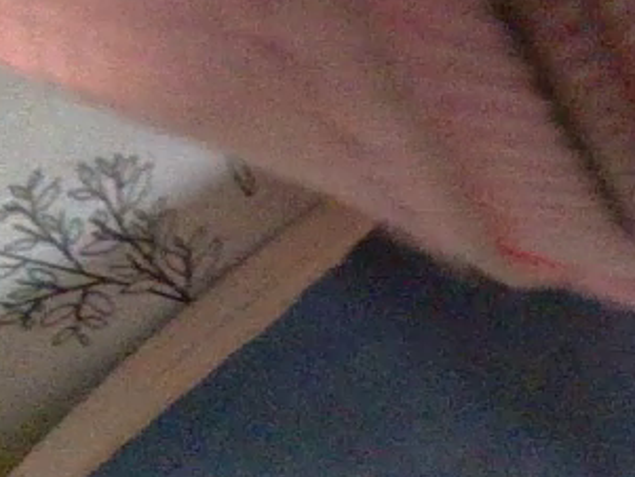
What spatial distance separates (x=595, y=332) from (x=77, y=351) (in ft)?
0.186

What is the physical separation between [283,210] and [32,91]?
0.095 ft

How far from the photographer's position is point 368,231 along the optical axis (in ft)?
0.252

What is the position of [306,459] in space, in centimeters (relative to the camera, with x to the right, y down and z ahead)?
(-0.1, 2.1, 8.0)

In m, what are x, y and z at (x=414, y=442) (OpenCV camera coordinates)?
(0.010, 0.022, 0.086)

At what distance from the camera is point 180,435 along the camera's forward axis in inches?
2.88

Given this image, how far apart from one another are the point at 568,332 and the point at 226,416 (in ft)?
0.134

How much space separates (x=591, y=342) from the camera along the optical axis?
3.67 inches

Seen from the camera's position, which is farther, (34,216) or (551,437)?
(551,437)

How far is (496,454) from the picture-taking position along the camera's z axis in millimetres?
91

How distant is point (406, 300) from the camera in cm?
8.1

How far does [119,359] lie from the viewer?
80 millimetres

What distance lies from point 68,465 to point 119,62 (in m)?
0.036

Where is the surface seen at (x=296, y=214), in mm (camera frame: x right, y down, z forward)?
(-2, -2, 84)

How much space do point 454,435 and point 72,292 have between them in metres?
0.042

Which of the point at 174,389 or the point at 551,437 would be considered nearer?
the point at 174,389

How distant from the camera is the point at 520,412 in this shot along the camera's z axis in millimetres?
91

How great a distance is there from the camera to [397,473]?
85mm

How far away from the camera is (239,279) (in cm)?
7.9

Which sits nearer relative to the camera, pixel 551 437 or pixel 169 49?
pixel 169 49

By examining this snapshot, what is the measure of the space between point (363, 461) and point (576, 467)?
30mm
